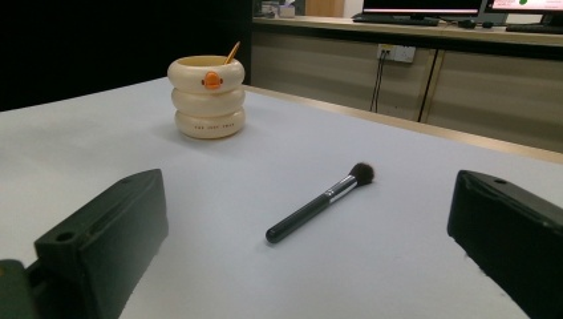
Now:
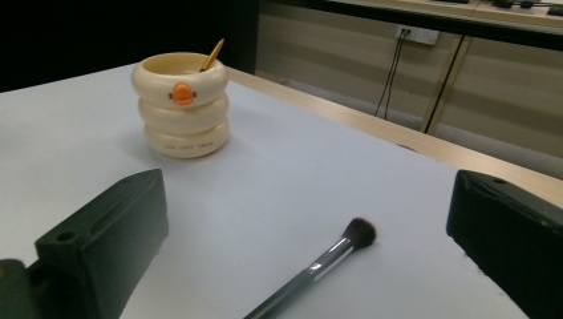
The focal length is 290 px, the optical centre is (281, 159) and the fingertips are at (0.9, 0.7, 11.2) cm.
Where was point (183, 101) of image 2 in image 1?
[213, 86]
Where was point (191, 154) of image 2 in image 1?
[216, 134]
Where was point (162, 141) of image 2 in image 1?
[192, 123]
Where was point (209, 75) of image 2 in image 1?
[230, 67]
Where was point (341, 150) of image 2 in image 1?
[341, 129]
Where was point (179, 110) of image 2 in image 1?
[208, 96]
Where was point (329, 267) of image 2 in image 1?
[340, 194]
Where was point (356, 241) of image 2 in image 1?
[359, 178]
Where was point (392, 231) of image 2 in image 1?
[389, 176]
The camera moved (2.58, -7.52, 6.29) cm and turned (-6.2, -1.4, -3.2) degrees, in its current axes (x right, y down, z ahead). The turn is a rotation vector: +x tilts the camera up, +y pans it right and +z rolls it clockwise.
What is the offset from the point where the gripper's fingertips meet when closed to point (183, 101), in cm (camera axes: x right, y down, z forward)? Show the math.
Same point in image 1: (213, 86)
Lens distortion: small
Without the rotation = (213, 86) rotated by (6.2, 1.4, 3.2) degrees = (223, 48)
Parallax in y = 48 - 101 = -53 px
Pixels from centre = 48 - 159 = -111 px
Depth = (focal length × move down - pixels from centre × move ahead) / parallax = (290 × (-7.52) - (-111) × 6.29) / (-53) = (-2180.8 - (-698.19)) / (-53) = -1482.61 / (-53) = 28.0 cm
Right of the camera = (x - centre x) × depth / focal length = (183 - 281) × 28.0 / 290 = -9.5 cm
Down from the camera = (y - centre y) × depth / focal length = (101 - 159) × 28.0 / 290 = -5.6 cm
From the fingertips = (right, down, depth) - fingertips = (-9.5, -5.6, 28.0) - (0.9, 0.7, 11.2) = (-10.4, -6.3, 16.8) cm
Between the fingers? no
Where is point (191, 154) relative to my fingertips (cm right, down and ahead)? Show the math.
Same point in image 1: (216, 134)
Lens distortion: small
Without the rotation = (216, 134) rotated by (6.2, 1.4, 3.2) degrees = (225, 99)
Parallax in y = 99 - 154 = -55 px
Pixels from centre = 99 - 159 = -60 px
Depth = (focal length × move down - pixels from centre × move ahead) / parallax = (290 × (-7.52) - (-60) × 6.29) / (-55) = (-2180.8 - (-377.4)) / (-55) = -1803.4 / (-55) = 32.8 cm
Right of the camera = (x - centre x) × depth / focal length = (191 - 281) × 32.8 / 290 = -10.2 cm
Down from the camera = (y - centre y) × depth / focal length = (154 - 159) × 32.8 / 290 = -0.6 cm
From the fingertips = (right, down, depth) - fingertips = (-10.2, -0.6, 32.8) - (0.9, 0.7, 11.2) = (-11.1, -1.3, 21.6) cm
Between the fingers? no
